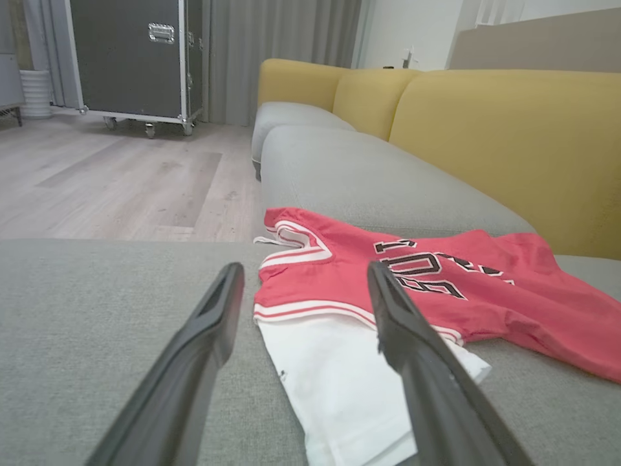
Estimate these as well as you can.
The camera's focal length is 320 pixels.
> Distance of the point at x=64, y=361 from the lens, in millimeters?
187
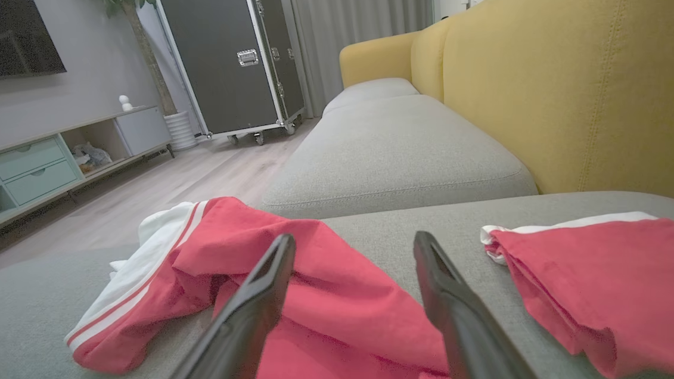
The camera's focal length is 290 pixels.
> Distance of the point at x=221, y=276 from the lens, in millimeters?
256
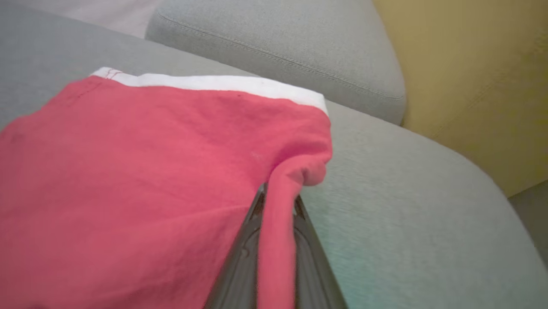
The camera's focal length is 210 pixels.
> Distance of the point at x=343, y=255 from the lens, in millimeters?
145
